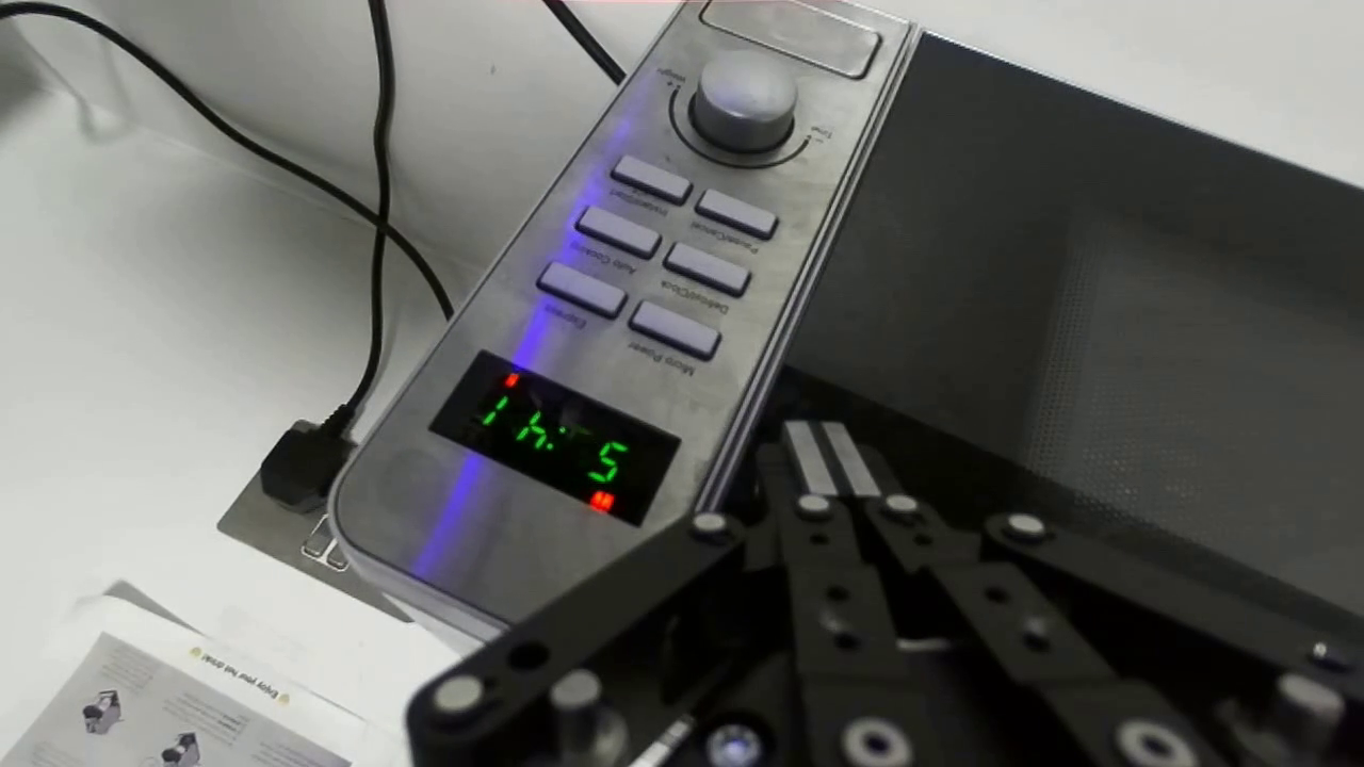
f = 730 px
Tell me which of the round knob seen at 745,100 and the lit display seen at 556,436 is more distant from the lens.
That would be the round knob.
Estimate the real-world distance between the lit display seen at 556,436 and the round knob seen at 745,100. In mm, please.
Estimated: 117 mm.
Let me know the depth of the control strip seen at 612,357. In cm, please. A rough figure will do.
About 19 cm from the camera.
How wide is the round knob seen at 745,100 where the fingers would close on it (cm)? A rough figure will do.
3 cm wide.
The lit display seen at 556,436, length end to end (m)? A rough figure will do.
Roughly 0.06 m.
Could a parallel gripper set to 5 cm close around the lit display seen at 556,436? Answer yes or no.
yes
